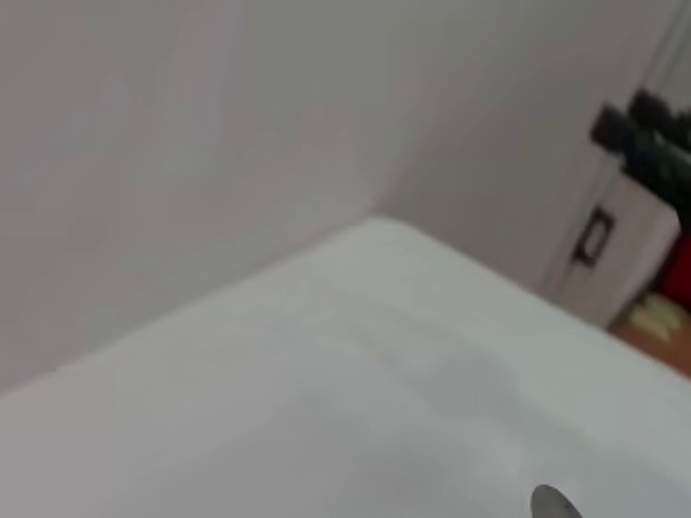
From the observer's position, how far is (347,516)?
1.925 feet

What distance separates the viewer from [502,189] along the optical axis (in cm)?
114.2

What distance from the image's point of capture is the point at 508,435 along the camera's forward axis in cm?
70.5

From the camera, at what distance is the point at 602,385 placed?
80.3cm

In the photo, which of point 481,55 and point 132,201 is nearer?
point 132,201

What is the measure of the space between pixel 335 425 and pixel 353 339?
0.321ft

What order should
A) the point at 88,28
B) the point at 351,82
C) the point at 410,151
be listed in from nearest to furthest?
1. the point at 88,28
2. the point at 351,82
3. the point at 410,151

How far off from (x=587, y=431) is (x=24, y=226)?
0.373 m

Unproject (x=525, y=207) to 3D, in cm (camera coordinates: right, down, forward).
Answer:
(17.8, -5.1, 125.5)

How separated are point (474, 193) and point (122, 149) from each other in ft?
1.837

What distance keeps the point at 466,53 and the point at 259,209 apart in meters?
0.225

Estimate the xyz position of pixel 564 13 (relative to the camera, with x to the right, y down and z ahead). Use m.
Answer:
(0.176, -0.198, 1.014)

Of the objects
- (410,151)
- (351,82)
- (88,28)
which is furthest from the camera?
(410,151)

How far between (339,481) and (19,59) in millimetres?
266

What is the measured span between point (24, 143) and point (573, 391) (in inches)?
16.47

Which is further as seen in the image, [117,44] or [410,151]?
[410,151]

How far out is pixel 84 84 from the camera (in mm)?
487

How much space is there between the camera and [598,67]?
3.971 ft

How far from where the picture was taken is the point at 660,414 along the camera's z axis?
2.608 feet

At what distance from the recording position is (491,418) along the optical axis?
28.14 inches

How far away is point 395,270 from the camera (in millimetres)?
844

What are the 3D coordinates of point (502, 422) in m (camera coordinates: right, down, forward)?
(0.088, 0.092, 0.715)
